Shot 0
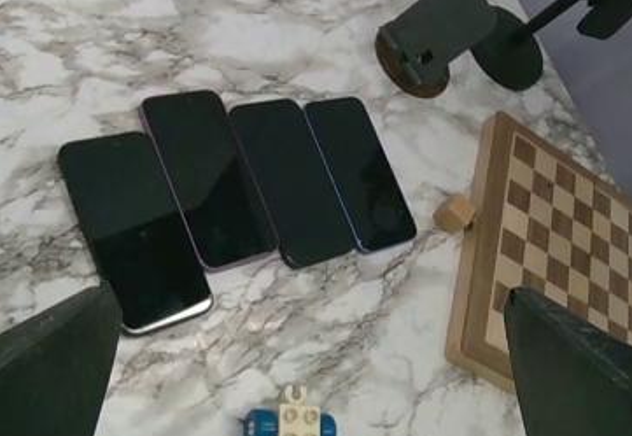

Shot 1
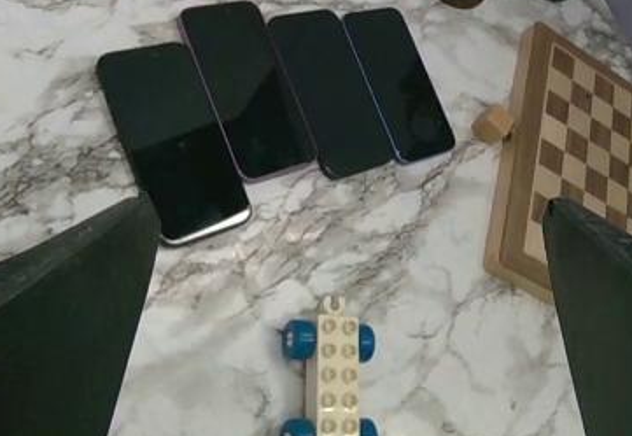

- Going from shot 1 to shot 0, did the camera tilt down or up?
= up
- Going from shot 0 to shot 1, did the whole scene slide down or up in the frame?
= up
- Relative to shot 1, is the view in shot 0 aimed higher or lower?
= higher
